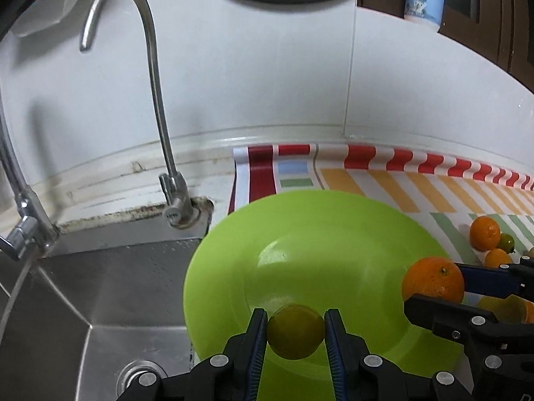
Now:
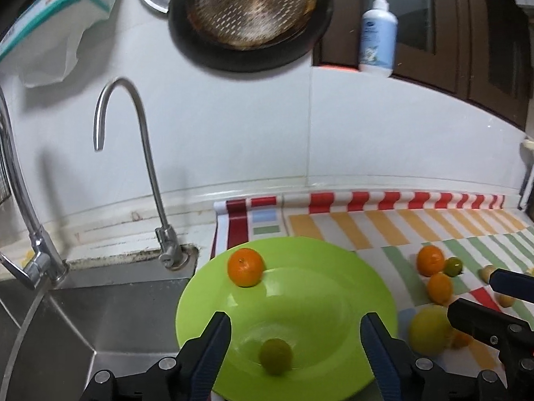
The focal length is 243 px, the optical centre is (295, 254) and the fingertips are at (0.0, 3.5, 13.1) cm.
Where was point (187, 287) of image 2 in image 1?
[199, 250]
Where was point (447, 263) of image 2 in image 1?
[501, 238]
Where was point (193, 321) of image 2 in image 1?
[205, 291]
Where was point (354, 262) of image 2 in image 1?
[408, 225]
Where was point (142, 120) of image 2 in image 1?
[149, 36]
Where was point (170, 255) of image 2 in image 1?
[177, 209]
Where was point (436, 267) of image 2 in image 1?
[492, 241]
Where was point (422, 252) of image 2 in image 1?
[476, 222]
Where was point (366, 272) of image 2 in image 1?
[422, 237]
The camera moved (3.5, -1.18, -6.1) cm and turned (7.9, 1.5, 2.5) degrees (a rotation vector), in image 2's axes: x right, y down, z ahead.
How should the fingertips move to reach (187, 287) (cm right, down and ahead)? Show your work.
Match in image 1: (199, 250)
Lens distortion: small
Corrected for the turn = (199, 250) rotated by (-7.9, -1.5, -2.5) degrees = (191, 288)
Shift in x = 191 - 187 = 4 px, too small to triangulate
Depth ≈ 24.4 cm
Right of the camera ≈ -11.7 cm
Down from the camera ≈ 3.7 cm
Offset = (right, down, depth) - fingertips = (-11.7, 3.7, 24.4) - (0.0, 3.5, 13.1) = (-11.7, 0.2, 11.3) cm
Between the fingers? no
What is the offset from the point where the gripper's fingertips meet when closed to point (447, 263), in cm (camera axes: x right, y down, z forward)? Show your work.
Match in image 1: (501, 238)
Lens distortion: too large to triangulate
Depth ≈ 28.9 cm
Right of the camera ≈ 21.2 cm
Down from the camera ≈ 1.2 cm
Offset = (right, down, depth) - fingertips = (21.2, 1.2, 28.9) - (0.0, 3.5, 13.1) = (21.2, -2.3, 15.8) cm
Between the fingers? no
